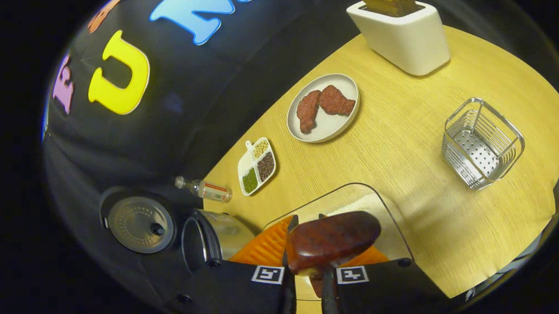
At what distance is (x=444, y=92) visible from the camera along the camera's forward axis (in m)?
0.192

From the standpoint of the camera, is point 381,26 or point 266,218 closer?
point 381,26

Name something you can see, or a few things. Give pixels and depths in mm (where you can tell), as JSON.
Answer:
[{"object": "wire chopstick holder", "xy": [482, 143]}, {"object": "wooden table", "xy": [413, 123], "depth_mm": 236}, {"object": "spoon", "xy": [332, 237]}]

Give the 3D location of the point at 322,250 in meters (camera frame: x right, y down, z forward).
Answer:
(0.017, 0.048, 0.069)

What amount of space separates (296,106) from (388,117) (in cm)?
25.5

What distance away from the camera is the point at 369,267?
6.1cm

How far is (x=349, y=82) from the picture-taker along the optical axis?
0.355 m

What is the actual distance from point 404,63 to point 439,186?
256 mm

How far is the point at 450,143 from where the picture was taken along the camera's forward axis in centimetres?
12.5

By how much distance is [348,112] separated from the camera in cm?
33.4

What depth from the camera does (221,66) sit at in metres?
0.504

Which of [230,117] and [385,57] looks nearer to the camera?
[385,57]

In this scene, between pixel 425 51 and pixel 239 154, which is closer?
pixel 425 51

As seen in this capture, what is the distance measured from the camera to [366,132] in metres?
0.309

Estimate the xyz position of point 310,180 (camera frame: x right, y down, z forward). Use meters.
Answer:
(0.064, 0.057, 0.372)

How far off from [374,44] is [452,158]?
0.327 metres

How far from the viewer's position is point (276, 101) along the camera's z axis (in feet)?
2.150

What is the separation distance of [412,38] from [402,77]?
0.431 ft
